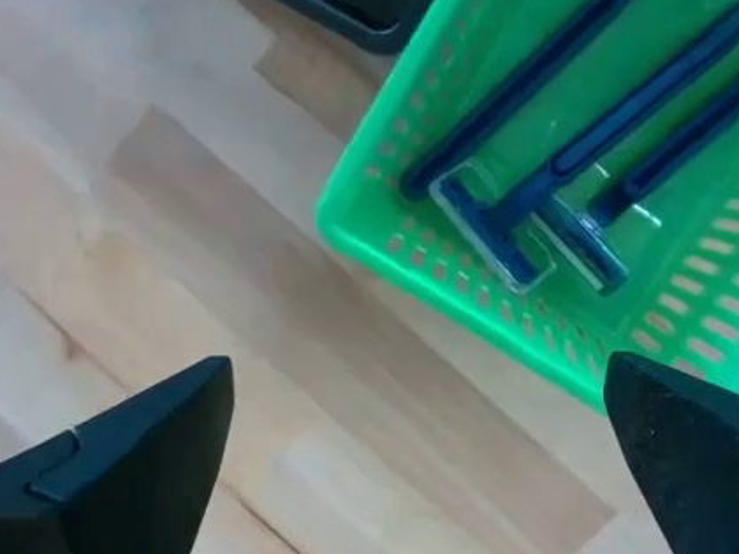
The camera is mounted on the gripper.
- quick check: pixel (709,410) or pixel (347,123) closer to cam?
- Pixel (709,410).
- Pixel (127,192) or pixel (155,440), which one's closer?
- Pixel (155,440).
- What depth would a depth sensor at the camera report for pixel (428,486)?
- 8.1 in.
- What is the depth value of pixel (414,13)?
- 7.1 in.
